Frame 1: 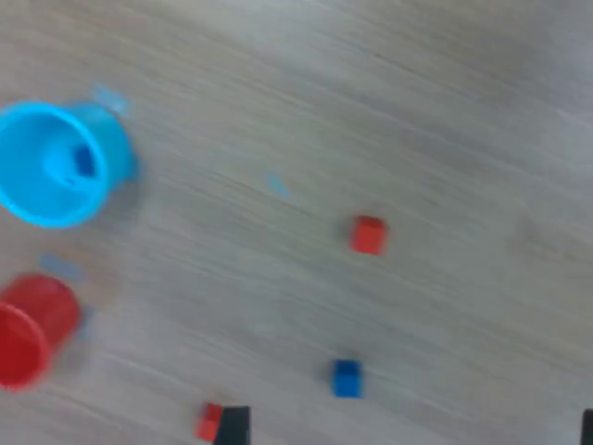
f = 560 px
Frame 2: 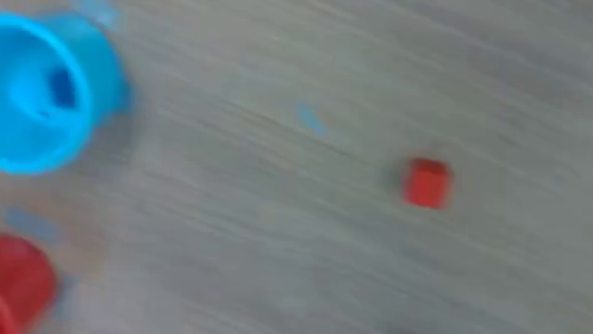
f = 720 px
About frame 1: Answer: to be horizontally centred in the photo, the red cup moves right.
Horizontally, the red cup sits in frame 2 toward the left.
